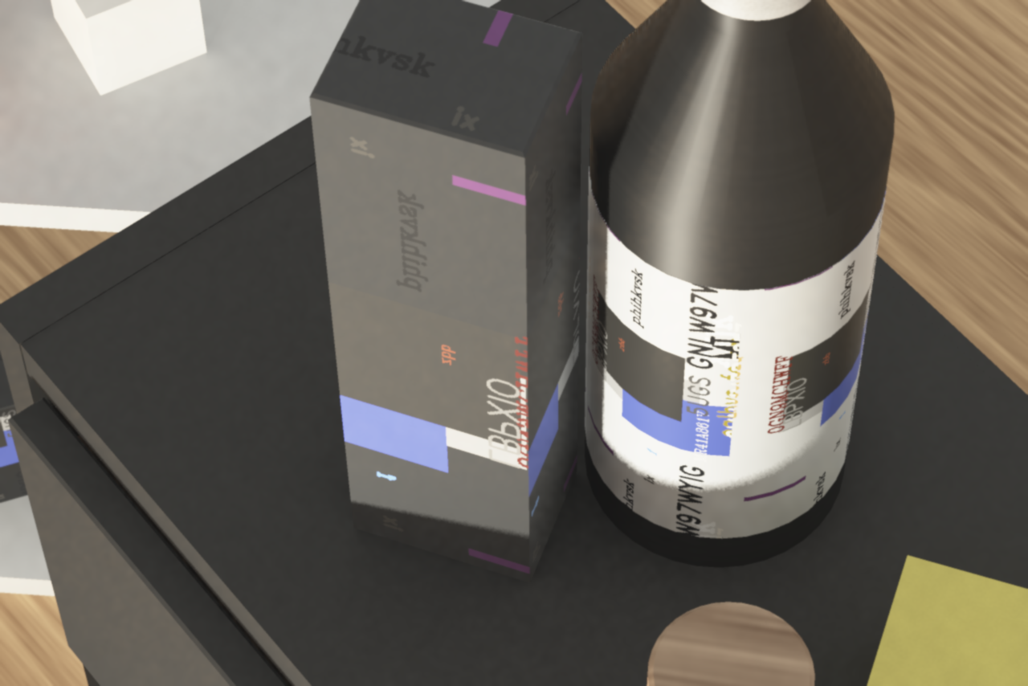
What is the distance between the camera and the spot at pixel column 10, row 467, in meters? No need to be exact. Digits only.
1.5

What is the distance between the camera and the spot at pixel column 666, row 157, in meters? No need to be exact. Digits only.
0.7

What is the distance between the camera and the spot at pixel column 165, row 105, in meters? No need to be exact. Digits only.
1.3

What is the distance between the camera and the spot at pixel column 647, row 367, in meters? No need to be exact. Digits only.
0.7

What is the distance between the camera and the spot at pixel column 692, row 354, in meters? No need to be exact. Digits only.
0.7

